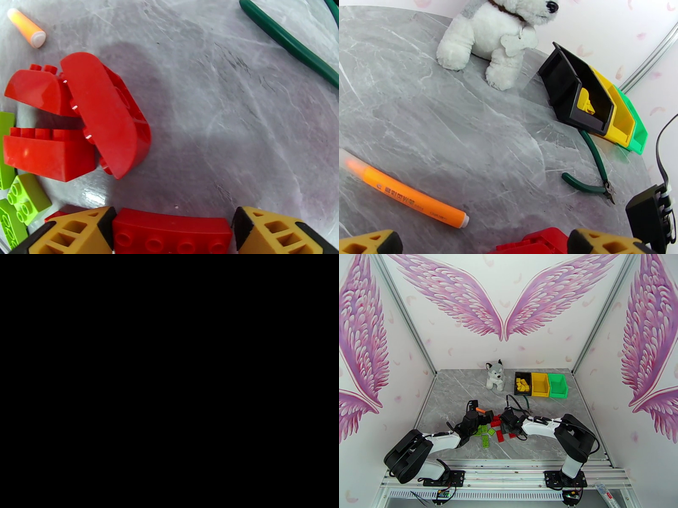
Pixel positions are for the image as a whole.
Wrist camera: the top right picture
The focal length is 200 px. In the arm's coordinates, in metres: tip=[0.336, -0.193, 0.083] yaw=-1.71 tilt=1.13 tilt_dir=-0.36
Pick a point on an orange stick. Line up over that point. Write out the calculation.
Orange stick: pixel (405, 194)
Going straight down, the gripper lands at: (448, 250)
Offset right in the picture ≈ -0.044 m
Offset up in the picture ≈ 0.039 m
Picture right, in the arm's axes = (cos(yaw), sin(yaw)) = (cos(-1.71), sin(-1.71)) = (-0.139, -0.990)
Picture up, in the arm's axes = (-sin(yaw), cos(yaw)) = (0.990, -0.139)
Move = offset right × picture right + offset up × picture up = -0.044 × (-0.139, -0.990) + 0.039 × (0.990, -0.139) = (0.045, 0.038) m
New position = tip + move = (0.336, -0.193) + (0.045, 0.038) = (0.381, -0.155) m
Length of the move = √(0.045² + 0.038²) = 0.059 m
Lined up before the move (within 0.02 m)? 0.059 ≥ 0.02, so no
